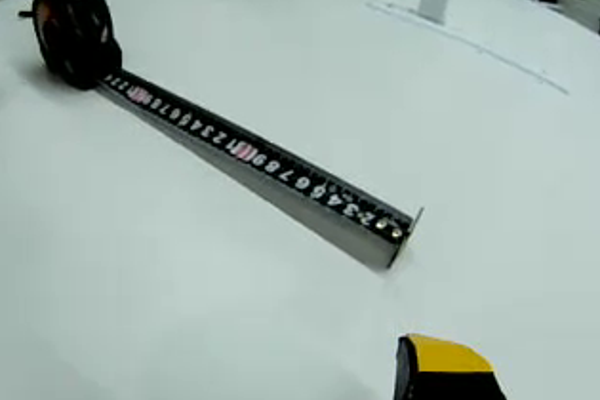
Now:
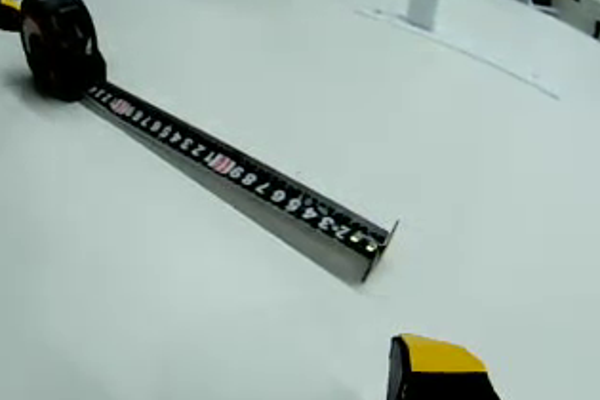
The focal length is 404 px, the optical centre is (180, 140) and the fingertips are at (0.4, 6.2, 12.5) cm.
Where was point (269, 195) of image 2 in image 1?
[293, 182]
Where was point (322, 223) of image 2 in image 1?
[347, 210]
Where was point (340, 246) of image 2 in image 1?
[365, 232]
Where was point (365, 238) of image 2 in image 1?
[390, 224]
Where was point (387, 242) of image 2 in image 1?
[412, 229]
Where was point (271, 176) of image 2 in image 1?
[295, 163]
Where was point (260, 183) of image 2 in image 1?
[283, 171]
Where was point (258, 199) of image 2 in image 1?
[282, 185]
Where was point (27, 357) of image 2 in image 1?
[27, 353]
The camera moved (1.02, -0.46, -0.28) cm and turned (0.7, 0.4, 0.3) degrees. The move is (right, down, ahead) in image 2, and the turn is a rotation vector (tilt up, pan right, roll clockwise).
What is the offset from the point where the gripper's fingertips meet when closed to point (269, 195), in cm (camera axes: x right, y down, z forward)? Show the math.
Same point in image 1: (293, 182)
Lens distortion: too large to triangulate
Depth ≈ 20.2 cm
Right of the camera = (x - centre x) × depth / focal length = (269 - 180) × 20.2 / 404 = 4.5 cm
Down from the camera = (y - centre y) × depth / focal length = (195 - 140) × 20.2 / 404 = 2.8 cm
Offset = (right, down, depth) - fingertips = (4.5, 2.8, 20.2) - (0.4, 6.2, 12.5) = (4.1, -3.4, 7.7) cm
If I closed now, would that point be between the fingertips? no
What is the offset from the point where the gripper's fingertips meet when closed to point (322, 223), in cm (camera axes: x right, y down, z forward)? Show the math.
Same point in image 1: (347, 210)
Lens distortion: too large to triangulate
Depth ≈ 18.2 cm
Right of the camera ≈ 6.8 cm
Down from the camera ≈ 4.0 cm
Offset = (right, down, depth) - fingertips = (6.8, 4.0, 18.2) - (0.4, 6.2, 12.5) = (6.4, -2.2, 5.7) cm
If I closed now, would that point be between the fingertips? no
